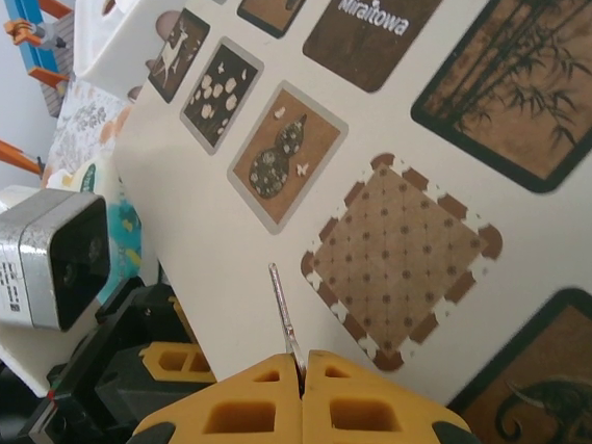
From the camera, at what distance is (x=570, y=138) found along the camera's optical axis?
0.076m

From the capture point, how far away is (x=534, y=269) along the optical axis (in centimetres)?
7.5

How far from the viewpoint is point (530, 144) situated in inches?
3.16

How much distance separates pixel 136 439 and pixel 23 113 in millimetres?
719

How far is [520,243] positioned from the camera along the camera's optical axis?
0.077m

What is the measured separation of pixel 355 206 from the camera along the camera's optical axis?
105 millimetres

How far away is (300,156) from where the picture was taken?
4.81 inches

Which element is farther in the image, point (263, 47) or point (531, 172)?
point (263, 47)

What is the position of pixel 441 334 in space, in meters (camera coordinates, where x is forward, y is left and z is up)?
(0.083, -0.030, -0.023)

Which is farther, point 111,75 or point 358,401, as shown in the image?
point 111,75

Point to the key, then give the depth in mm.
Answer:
[282,311], 110 mm

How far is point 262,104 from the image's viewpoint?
5.50 inches

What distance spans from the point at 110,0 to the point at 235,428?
0.296 meters

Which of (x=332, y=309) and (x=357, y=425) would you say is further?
(x=332, y=309)

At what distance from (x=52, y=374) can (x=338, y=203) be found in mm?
134

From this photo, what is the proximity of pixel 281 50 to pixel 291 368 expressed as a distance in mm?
105

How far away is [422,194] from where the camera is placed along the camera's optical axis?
9.3 centimetres

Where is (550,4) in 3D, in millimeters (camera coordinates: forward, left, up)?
(83, -52, 45)
